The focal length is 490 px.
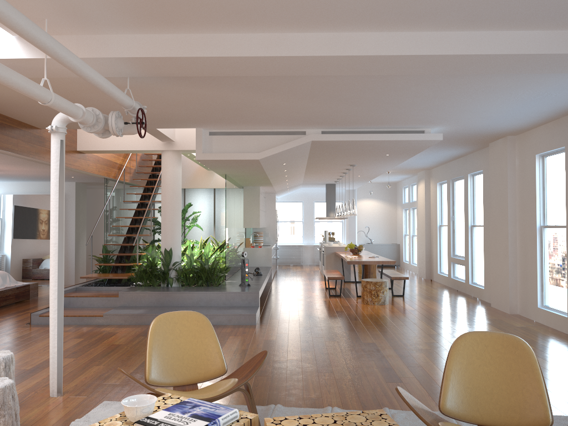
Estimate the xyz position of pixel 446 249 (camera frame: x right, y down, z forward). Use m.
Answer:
(3.69, 0.83, 11.18)

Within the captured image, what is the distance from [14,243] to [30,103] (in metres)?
6.86

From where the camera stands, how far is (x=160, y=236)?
1234 centimetres

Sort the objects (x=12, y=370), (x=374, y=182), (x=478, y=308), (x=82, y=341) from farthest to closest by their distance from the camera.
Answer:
(x=374, y=182), (x=478, y=308), (x=82, y=341), (x=12, y=370)

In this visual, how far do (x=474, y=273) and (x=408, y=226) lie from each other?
513cm

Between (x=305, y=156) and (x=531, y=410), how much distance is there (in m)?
6.08

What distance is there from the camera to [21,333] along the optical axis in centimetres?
622

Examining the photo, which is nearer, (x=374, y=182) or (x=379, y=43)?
(x=379, y=43)

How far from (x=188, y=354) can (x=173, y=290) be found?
13.4 ft

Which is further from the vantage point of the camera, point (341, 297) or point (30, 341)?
point (341, 297)

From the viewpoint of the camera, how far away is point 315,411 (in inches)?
141

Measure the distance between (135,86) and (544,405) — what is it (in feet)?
13.8

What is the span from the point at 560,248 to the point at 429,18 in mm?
4332

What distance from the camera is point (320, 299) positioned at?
8.97 meters

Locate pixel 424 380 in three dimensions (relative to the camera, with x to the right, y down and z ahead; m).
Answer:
(1.23, 1.46, 4.29)

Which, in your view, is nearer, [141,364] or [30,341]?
[141,364]

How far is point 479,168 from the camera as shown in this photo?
8957 millimetres

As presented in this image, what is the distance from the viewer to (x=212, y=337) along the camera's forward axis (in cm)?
350

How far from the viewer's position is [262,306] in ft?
26.9

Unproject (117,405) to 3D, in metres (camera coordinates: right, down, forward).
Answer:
(-1.26, 1.45, 3.72)

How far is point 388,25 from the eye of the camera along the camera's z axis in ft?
11.6

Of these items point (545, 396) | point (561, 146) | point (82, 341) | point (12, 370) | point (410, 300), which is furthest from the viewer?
point (410, 300)

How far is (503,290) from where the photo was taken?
7662 mm
